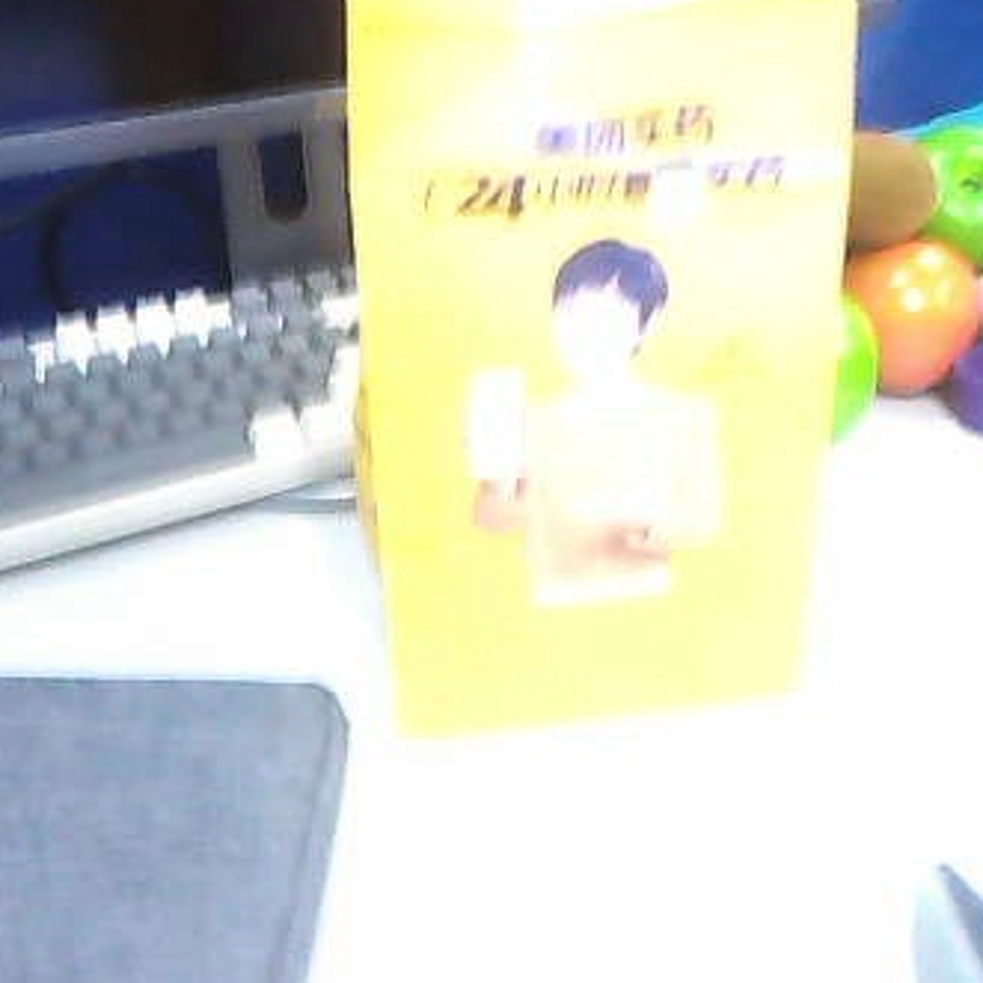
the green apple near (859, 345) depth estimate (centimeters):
62.2
